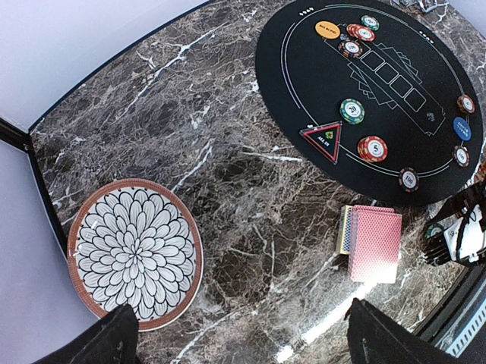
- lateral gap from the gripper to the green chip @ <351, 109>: 17.5 cm right
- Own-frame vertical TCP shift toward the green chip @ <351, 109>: up
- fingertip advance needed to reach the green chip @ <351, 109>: 32.0 cm
